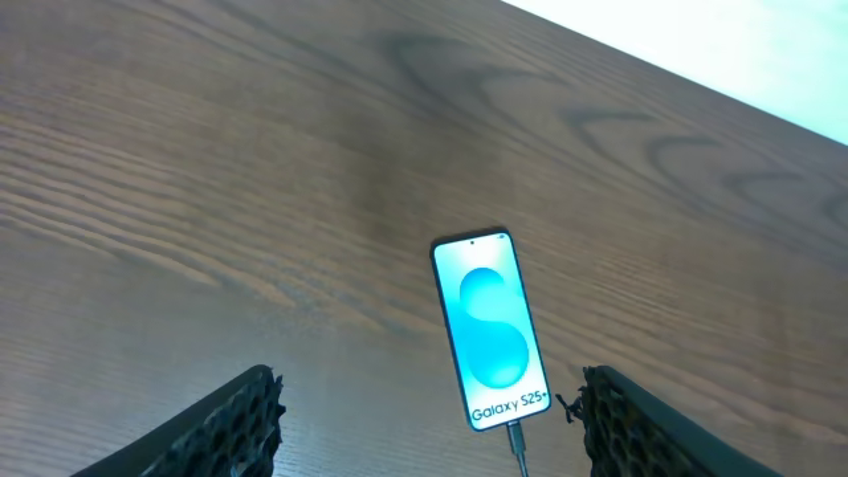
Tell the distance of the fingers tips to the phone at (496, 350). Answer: That's about 27.8 cm.
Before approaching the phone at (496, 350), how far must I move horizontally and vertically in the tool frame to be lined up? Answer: The gripper should go 5.7 cm right and 17.0 cm down.
